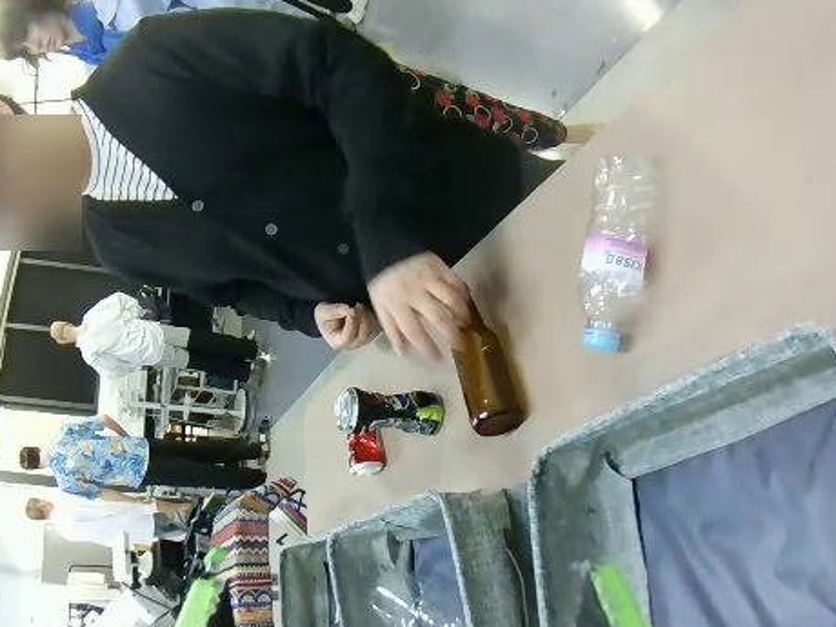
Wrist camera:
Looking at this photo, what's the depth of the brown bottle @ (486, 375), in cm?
68cm or so.

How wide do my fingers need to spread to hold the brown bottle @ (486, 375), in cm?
Looks like 5cm.

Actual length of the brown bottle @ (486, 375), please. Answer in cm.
I'd say 12cm.

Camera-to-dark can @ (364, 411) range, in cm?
Roughly 81cm.

